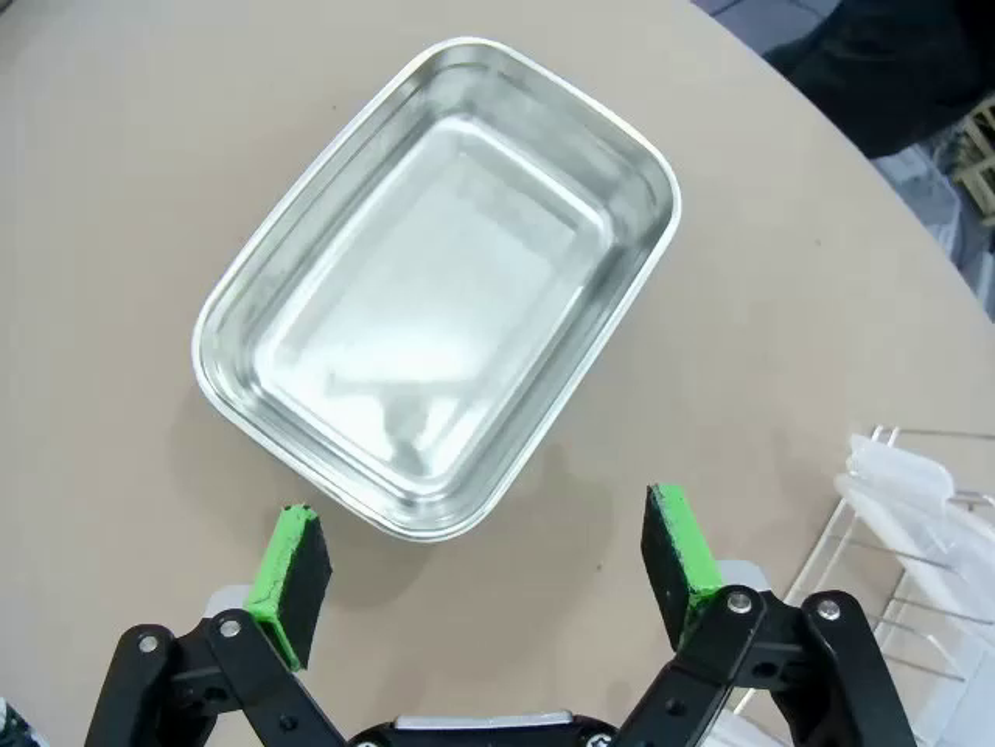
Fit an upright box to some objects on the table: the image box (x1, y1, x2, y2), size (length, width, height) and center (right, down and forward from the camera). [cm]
- rectangular stainless steel tray: [193, 39, 679, 540], [19.7, 13.1, 5.6], [-2.2, -3.9, 22.8] cm

